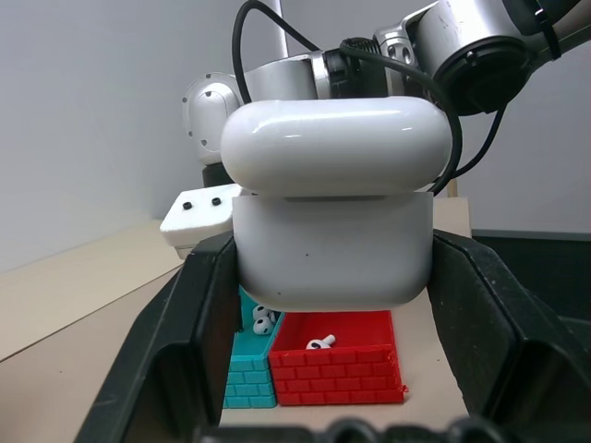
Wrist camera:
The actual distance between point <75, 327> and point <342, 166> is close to 40.3 centimeters.
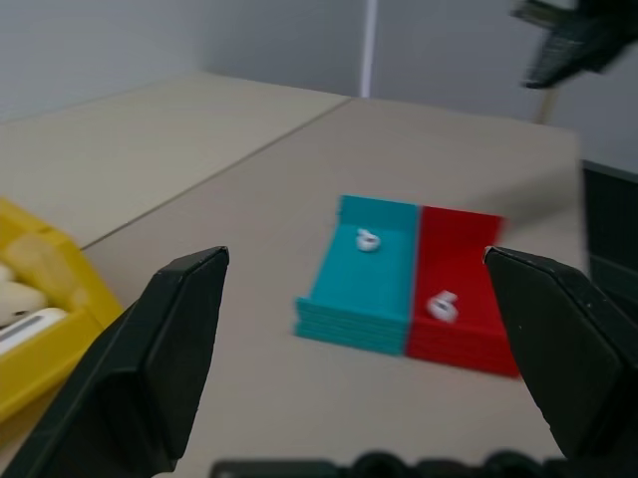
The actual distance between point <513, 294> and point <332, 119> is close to 57.3 centimeters.
